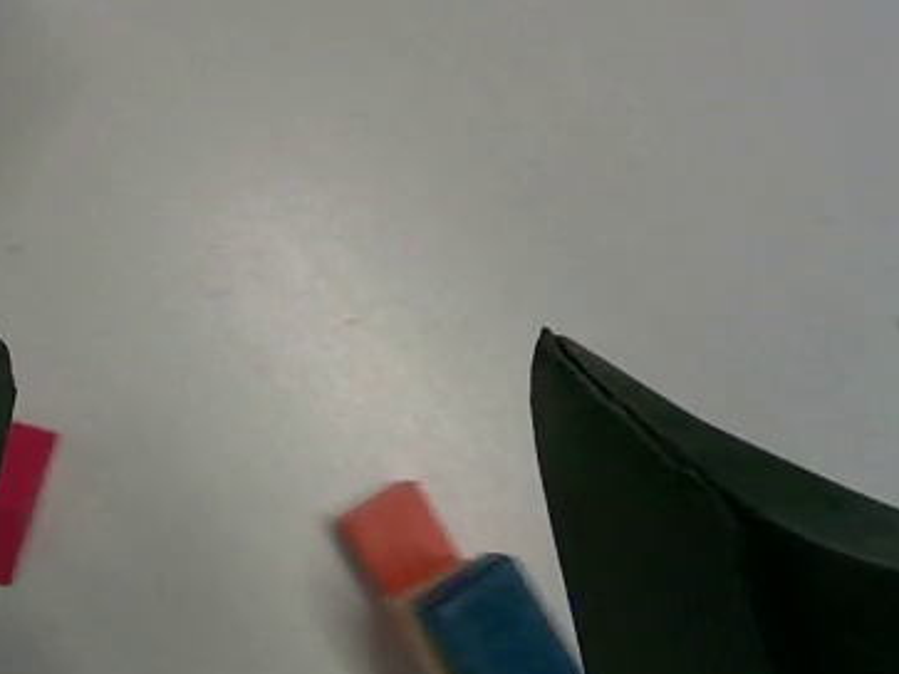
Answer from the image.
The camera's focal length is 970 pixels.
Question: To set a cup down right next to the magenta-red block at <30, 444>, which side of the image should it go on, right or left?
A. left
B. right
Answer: A.

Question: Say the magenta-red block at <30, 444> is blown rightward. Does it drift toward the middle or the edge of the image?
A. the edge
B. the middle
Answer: B.

